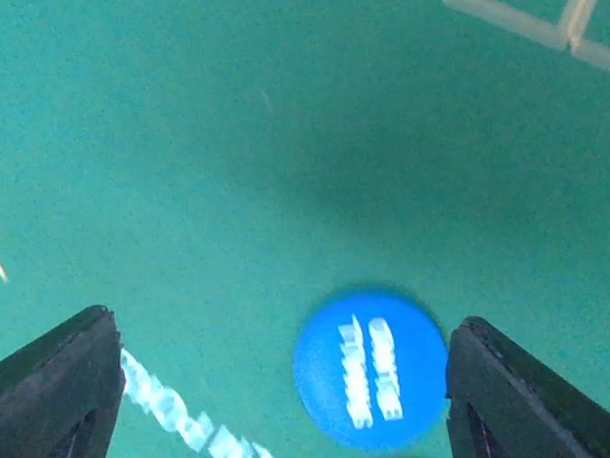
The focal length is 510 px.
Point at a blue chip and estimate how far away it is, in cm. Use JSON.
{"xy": [370, 356], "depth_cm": 15.9}
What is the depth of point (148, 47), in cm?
16.7
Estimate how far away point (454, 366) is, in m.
0.089
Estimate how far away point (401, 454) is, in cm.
16.2
